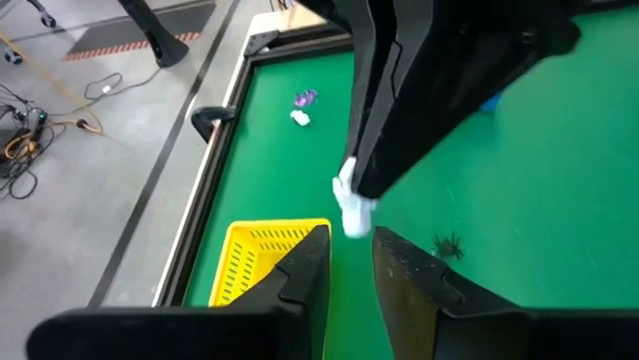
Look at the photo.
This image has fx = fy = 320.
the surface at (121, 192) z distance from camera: 1790 millimeters.
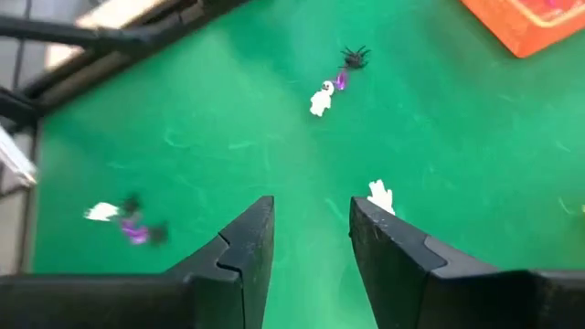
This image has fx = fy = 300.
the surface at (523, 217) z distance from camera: 215 millimeters.
